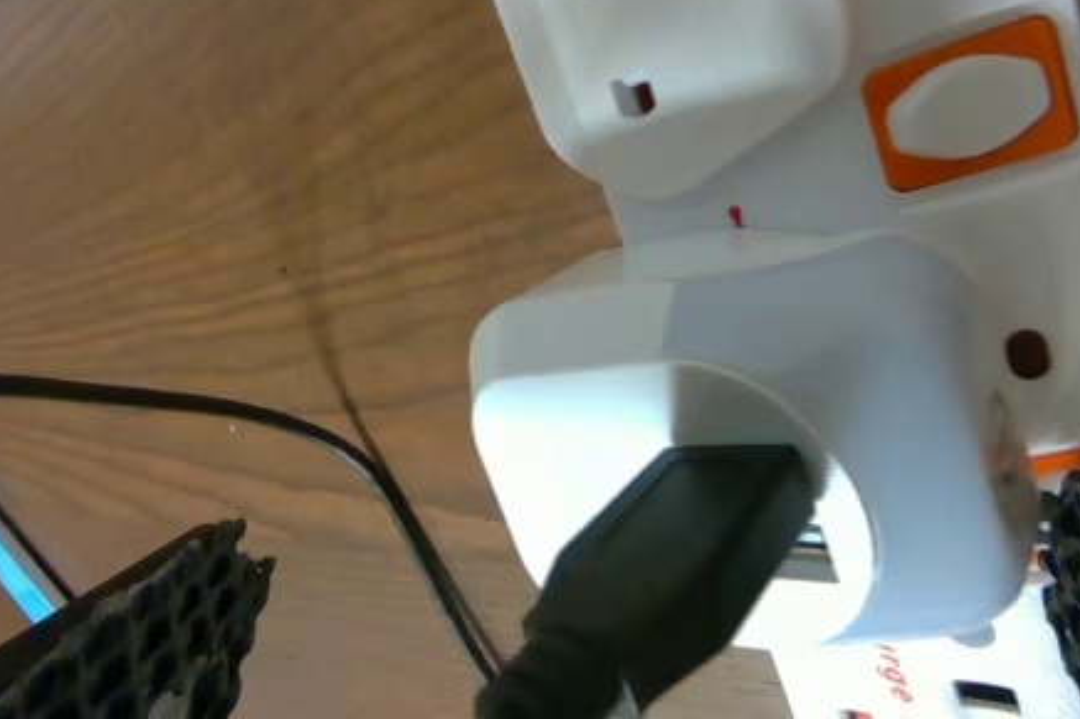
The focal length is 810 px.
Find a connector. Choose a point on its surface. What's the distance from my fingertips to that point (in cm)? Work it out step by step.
Where the fingertips would meet: at (613, 564), depth ≈ 9.5 cm
Connector: at (663, 571), depth ≈ 6.4 cm
Forward = object depth − fingertip depth = 6.4 − 9.5 = -3.1 cm
Right of the fingertips ≈ 0.4 cm
Down from the fingertips ≈ -1.1 cm
Distance = √(forward² + right² + down²) = √((-3.1)² + 0.4² + (-1.1)²) = 3.3 cm
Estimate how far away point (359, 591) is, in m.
0.27
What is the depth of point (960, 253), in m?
0.10
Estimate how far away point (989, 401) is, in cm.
8.0
